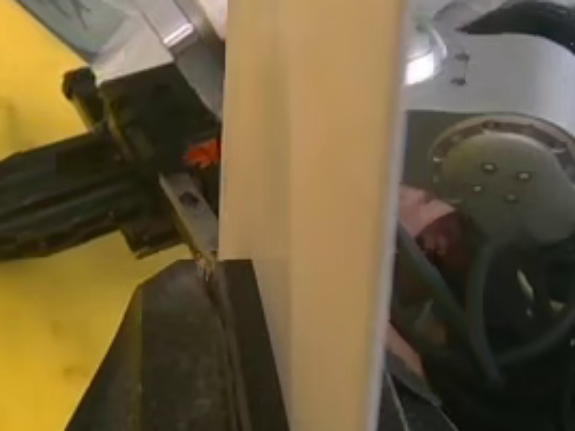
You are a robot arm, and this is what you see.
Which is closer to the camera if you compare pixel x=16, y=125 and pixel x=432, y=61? pixel x=432, y=61
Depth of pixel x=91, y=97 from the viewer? 27.4cm
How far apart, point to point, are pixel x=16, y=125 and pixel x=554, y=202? 20.9cm
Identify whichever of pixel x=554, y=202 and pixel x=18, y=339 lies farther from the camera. pixel x=554, y=202
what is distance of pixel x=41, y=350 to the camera 25.8cm
